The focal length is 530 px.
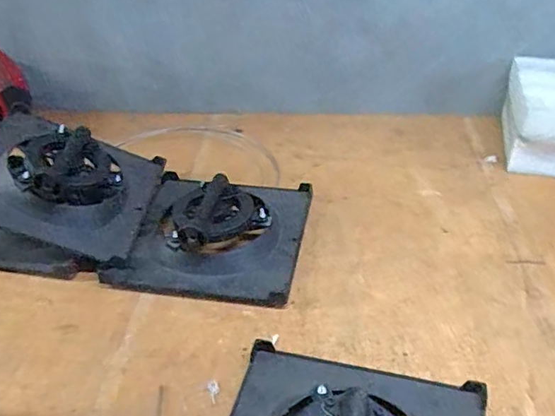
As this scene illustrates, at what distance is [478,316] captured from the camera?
2.520 ft

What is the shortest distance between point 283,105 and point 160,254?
2.257 feet

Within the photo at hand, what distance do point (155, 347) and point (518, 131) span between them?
0.768 meters

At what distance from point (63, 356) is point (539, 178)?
0.927 meters

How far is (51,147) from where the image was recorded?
0.911 metres

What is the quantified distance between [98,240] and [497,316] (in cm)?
63.1

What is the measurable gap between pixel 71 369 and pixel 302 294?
0.339 metres

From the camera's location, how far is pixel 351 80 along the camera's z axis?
1.301 meters

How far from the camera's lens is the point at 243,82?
140.2 centimetres

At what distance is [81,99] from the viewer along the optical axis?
5.214 ft

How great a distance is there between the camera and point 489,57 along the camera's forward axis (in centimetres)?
118.4

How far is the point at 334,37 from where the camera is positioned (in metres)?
1.232

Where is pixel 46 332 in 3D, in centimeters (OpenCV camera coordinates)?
(-33.2, 17.8, 76.8)

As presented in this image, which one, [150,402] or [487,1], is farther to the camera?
[487,1]

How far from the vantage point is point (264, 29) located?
49.96 inches

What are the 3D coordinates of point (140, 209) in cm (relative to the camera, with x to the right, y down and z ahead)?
(-24.3, 0.2, 94.4)

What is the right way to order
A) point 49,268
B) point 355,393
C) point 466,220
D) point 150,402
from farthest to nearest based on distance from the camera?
point 466,220
point 49,268
point 150,402
point 355,393

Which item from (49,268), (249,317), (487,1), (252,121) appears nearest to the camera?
(249,317)

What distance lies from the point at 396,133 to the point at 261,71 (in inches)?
15.42

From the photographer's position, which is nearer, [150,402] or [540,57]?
[150,402]

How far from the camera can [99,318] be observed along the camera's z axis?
0.787 metres

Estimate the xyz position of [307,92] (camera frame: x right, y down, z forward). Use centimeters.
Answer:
(7.7, -30.1, 135.9)

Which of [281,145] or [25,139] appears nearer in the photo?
[25,139]
